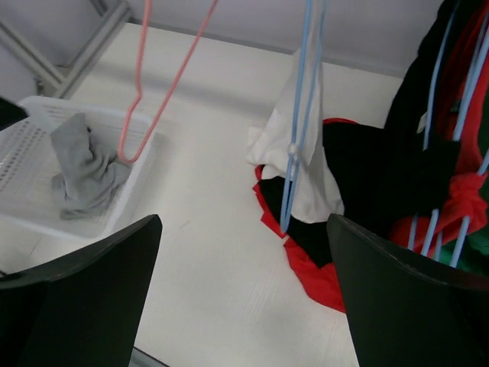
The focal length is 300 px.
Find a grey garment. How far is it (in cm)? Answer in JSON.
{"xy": [92, 175], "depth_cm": 58.1}
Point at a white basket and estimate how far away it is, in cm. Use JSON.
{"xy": [29, 164], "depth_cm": 67.7}
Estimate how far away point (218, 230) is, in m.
0.58
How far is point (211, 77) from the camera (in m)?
0.73
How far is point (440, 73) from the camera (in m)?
0.30
